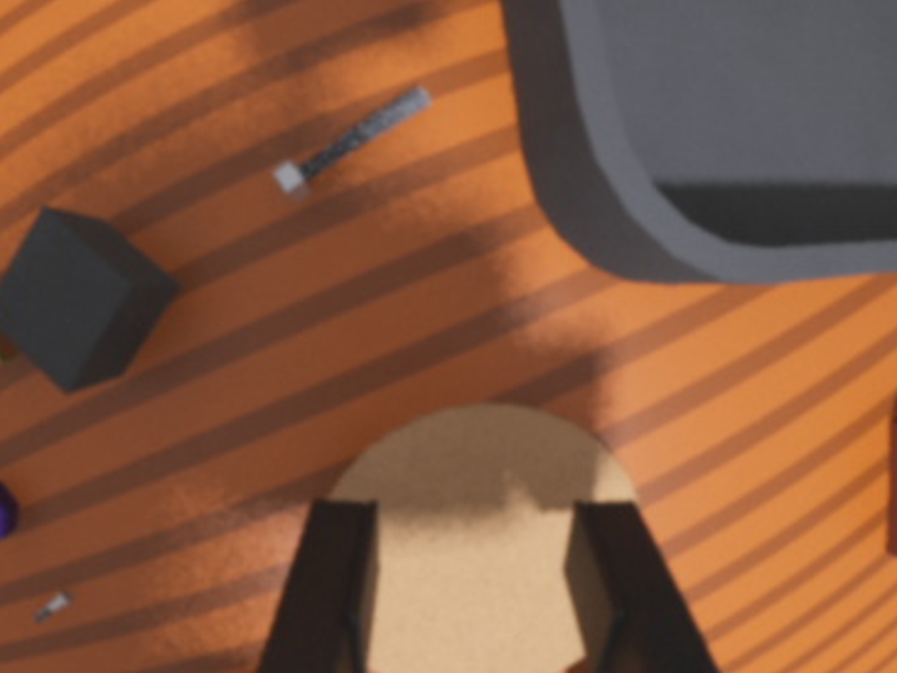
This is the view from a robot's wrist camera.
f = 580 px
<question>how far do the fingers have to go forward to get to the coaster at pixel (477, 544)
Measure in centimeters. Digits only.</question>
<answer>1.7</answer>
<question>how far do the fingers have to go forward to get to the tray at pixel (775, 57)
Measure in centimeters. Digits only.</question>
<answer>5.6</answer>
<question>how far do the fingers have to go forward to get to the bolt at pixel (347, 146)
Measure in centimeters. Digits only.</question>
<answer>3.5</answer>
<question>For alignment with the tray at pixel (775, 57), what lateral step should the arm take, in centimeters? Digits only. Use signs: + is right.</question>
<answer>9.4</answer>
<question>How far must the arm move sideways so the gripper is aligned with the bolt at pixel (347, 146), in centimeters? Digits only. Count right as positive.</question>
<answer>-3.0</answer>
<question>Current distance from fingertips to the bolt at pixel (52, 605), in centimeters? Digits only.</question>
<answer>13.1</answer>
